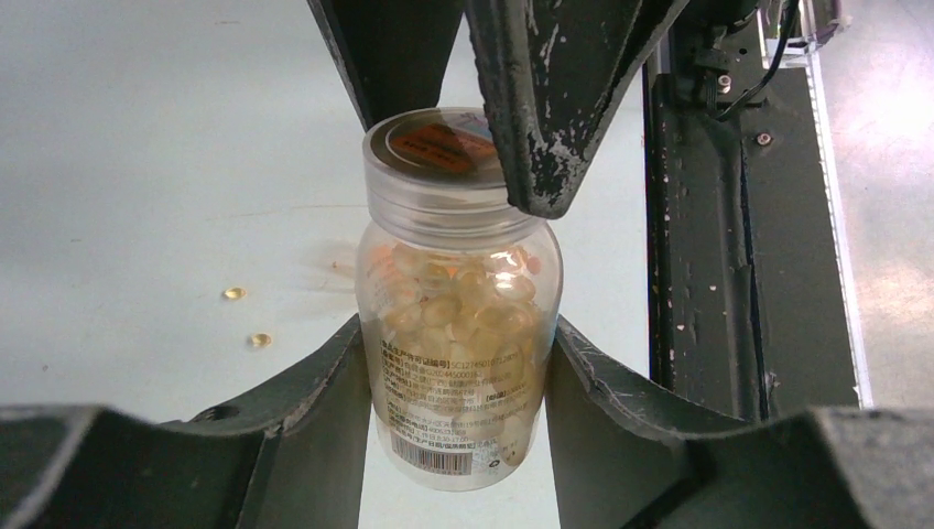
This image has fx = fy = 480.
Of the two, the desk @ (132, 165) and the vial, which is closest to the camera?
The vial
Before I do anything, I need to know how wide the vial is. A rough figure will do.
Roughly 0.05 m
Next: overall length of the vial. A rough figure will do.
Roughly 0.10 m
